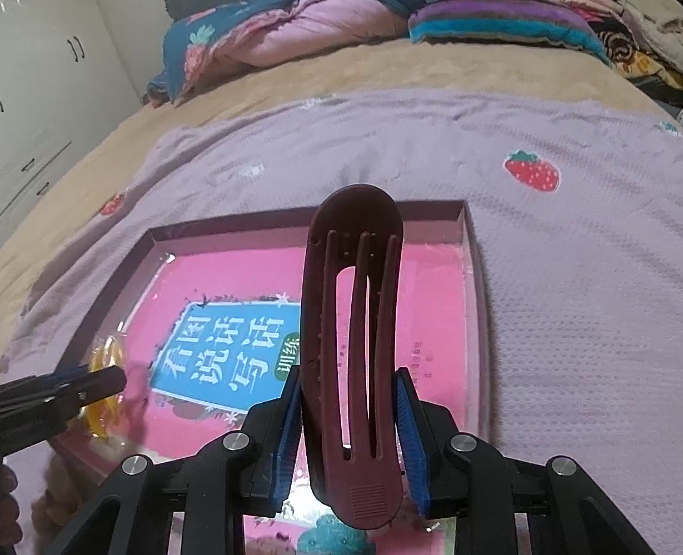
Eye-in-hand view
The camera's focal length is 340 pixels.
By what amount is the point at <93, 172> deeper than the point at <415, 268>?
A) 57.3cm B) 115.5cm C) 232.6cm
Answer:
A
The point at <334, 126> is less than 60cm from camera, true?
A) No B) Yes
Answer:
B
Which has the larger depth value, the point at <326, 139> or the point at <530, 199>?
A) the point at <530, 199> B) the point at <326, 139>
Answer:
B
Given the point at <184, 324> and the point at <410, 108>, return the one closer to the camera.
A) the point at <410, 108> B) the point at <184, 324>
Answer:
B
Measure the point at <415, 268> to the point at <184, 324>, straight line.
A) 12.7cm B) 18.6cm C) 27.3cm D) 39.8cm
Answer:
B
